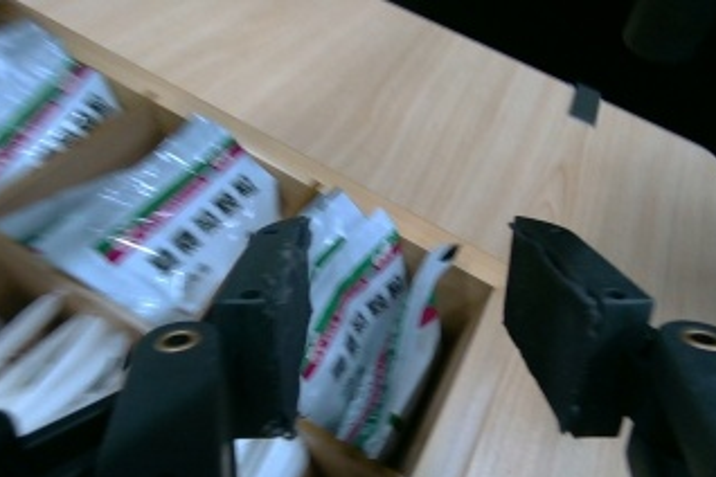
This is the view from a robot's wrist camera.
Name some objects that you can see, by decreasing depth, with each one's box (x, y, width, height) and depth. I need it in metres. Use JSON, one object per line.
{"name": "white foil packet", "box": [299, 209, 106, 223], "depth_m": 0.151}
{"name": "white foil packet", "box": [32, 115, 247, 209], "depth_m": 0.144}
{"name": "white foil packet", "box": [335, 245, 122, 214], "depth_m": 0.142}

